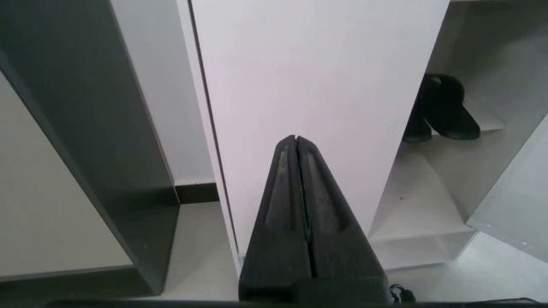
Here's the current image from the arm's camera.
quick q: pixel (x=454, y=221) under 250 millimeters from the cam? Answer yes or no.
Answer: No
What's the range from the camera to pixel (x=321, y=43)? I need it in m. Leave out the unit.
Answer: 0.287
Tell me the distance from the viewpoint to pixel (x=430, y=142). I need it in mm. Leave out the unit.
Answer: 711
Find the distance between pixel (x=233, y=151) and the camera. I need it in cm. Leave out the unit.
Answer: 37.1
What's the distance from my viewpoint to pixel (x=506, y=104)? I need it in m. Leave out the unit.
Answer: 0.486
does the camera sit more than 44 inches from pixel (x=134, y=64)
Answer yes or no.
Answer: No
